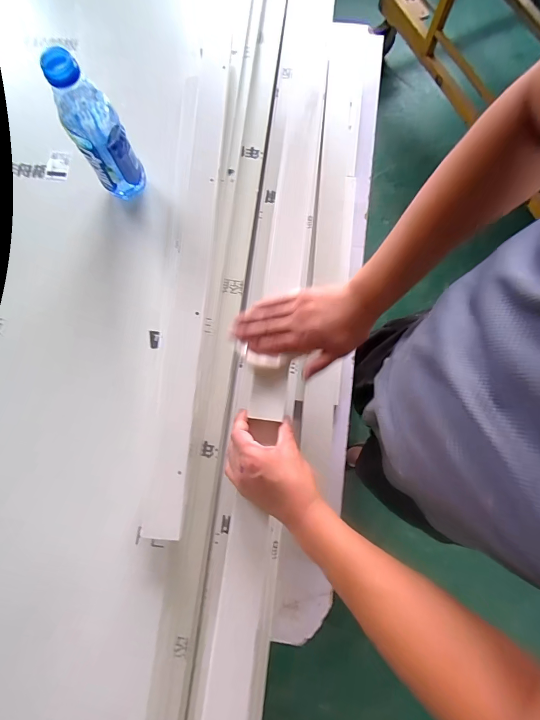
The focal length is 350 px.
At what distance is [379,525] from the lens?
1.217 metres

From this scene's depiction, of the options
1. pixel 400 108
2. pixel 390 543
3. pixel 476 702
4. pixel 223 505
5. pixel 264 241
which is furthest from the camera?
pixel 400 108

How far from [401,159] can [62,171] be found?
65.42 inches

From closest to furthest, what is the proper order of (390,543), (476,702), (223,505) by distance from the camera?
(476,702) < (223,505) < (390,543)

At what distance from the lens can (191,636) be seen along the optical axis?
514 mm

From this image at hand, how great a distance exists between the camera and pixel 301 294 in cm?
48.8

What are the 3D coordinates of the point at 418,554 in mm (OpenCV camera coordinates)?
(479, 627, 1139)

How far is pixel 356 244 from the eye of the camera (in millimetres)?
682

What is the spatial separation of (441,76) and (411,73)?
12.09 inches

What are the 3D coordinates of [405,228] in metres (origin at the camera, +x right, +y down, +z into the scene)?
(0.153, -0.148, 0.397)

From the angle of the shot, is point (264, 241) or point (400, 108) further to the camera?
point (400, 108)

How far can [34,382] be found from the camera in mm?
611

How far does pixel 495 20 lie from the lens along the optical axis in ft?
6.280

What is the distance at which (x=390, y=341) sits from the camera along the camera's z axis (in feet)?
1.972

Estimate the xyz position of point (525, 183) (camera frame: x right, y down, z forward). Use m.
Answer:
(0.249, -0.172, 0.343)

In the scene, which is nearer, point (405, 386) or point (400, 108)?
point (405, 386)

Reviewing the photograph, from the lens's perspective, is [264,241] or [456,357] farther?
[264,241]

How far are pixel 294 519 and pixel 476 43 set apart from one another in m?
2.714

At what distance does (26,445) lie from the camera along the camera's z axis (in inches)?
22.37

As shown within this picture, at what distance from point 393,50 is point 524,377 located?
7.006 feet

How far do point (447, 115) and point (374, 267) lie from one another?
1.907m

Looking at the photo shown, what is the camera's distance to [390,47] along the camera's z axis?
5.541 feet

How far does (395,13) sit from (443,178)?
1910 millimetres
